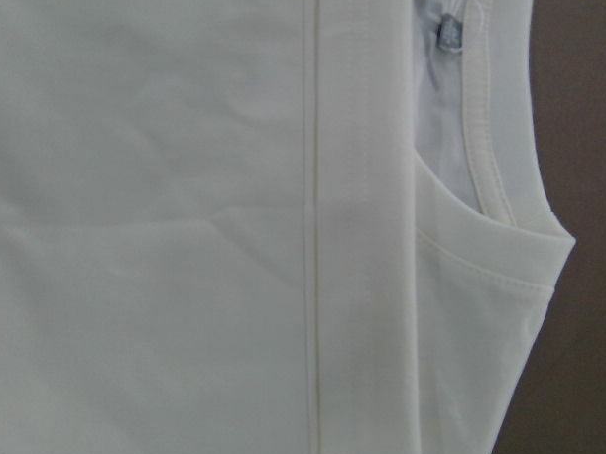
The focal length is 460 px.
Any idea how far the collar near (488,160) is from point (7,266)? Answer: Around 194 mm.
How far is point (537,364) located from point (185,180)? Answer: Around 161 mm.
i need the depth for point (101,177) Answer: Around 183 mm.
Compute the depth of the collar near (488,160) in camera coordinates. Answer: Around 189 mm.
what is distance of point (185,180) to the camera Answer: Around 184 mm.
